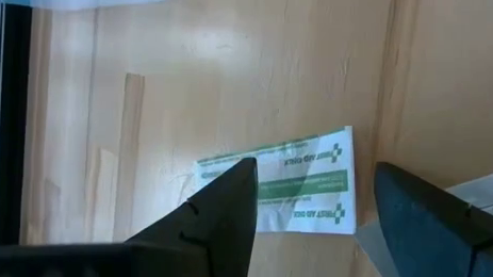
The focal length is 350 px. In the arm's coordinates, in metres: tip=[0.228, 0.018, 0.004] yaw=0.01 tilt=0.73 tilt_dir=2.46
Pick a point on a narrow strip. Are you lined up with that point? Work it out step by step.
Narrow strip: pixel (284, 185)
Going straight down, the gripper lands at: (342, 173)
Offset right in the image: about -0.026 m
Offset up in the image: about -0.006 m
Image right, in the arm's axes = (cos(yaw), sin(yaw)) = (cos(0.01), sin(0.01)) = (1.000, 0.010)
Image up, in the arm's axes = (-sin(yaw), cos(yaw)) = (-0.010, 1.000)
Move = offset right * image right + offset up * image up = -0.026 * (1.000, 0.010) + (-0.006) * (-0.010, 1.000) = (-0.026, -0.006) m
Goal = tip + move = (0.228, 0.018) + (-0.026, -0.006) = (0.202, 0.012) m
Length of the move = sqrt((-0.026)^2 + (-0.006)^2) = 0.027 m
Lined up (within 0.02 m)? 0.027 >= 0.02, so no
